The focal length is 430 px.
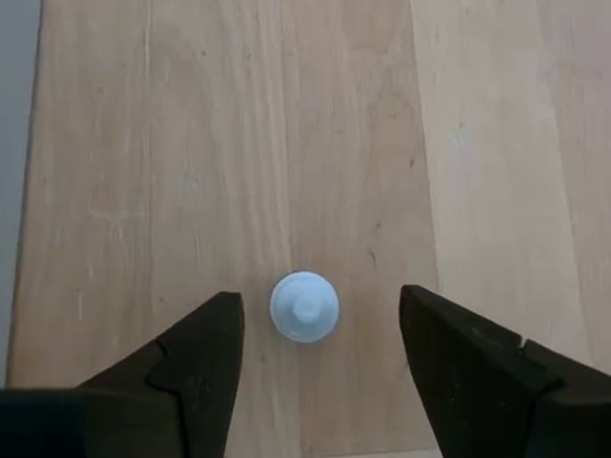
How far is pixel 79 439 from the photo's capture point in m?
0.03

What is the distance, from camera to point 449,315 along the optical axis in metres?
0.09

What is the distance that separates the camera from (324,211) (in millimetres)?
142

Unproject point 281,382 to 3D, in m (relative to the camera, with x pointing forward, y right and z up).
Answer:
(0.132, -0.008, -0.047)

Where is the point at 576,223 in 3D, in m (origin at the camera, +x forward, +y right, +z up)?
(0.146, 0.089, 0.002)

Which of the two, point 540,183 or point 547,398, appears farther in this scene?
point 540,183

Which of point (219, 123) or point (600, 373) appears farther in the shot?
point (219, 123)

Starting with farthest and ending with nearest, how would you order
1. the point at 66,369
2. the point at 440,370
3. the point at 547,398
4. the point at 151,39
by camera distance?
the point at 151,39 → the point at 66,369 → the point at 440,370 → the point at 547,398

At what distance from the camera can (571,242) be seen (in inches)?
5.70

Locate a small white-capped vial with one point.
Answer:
(304, 307)

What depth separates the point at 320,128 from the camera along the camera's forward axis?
147 mm

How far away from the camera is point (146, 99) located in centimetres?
14.5

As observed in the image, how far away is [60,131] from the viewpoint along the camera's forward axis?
0.14m

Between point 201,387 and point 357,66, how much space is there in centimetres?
12.3

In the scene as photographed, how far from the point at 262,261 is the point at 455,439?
76 mm

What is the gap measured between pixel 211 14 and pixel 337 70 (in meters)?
0.05

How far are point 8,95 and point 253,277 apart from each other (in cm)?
10.5

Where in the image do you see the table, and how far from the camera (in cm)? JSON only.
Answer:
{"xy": [186, 144], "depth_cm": 14.3}

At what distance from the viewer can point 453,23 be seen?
0.16 meters
